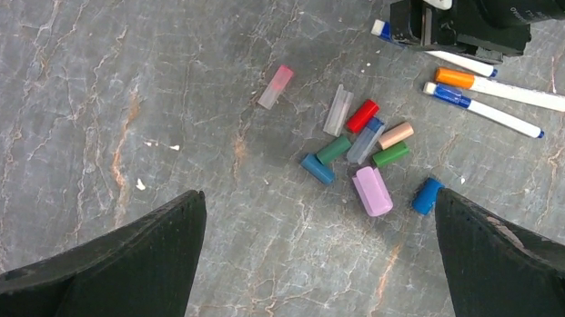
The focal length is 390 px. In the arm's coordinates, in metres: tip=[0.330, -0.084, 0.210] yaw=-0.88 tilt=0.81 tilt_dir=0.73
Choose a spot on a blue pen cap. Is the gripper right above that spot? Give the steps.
Blue pen cap: at (423, 202)
Going straight down, the gripper lands at: (330, 154)
Gap right in the picture: about 0.079 m
Gap up in the picture: about -0.042 m
Picture right, in the arm's axes = (cos(yaw), sin(yaw)) = (cos(-0.88), sin(-0.88)) = (0.637, -0.771)
Picture up, in the arm's axes = (-sin(yaw), cos(yaw)) = (0.771, 0.637)
Move = gap right * picture right + gap up * picture up = 0.079 * (0.637, -0.771) + (-0.042) * (0.771, 0.637) = (0.018, -0.088) m
New position = tip + move = (0.330, -0.084) + (0.018, -0.088) = (0.348, -0.172) m
Length of the move = sqrt(0.018^2 + (-0.088)^2) = 0.090 m
Lined up (within 0.02 m)? 0.090 >= 0.02, so no
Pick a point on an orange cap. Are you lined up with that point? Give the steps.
Orange cap: at (449, 76)
Going straight down, the gripper lands at: (330, 154)
Gap right in the picture: about 0.100 m
Gap up in the picture: about 0.065 m
Picture right, in the arm's axes = (cos(yaw), sin(yaw)) = (cos(-0.88), sin(-0.88)) = (0.637, -0.771)
Picture up, in the arm's axes = (-sin(yaw), cos(yaw)) = (0.771, 0.637)
Move = gap right * picture right + gap up * picture up = 0.100 * (0.637, -0.771) + 0.065 * (0.771, 0.637) = (0.114, -0.036) m
New position = tip + move = (0.330, -0.084) + (0.114, -0.036) = (0.444, -0.120) m
Length of the move = sqrt(0.114^2 + (-0.036)^2) = 0.120 m
Lined up (within 0.02 m)? 0.120 >= 0.02, so no
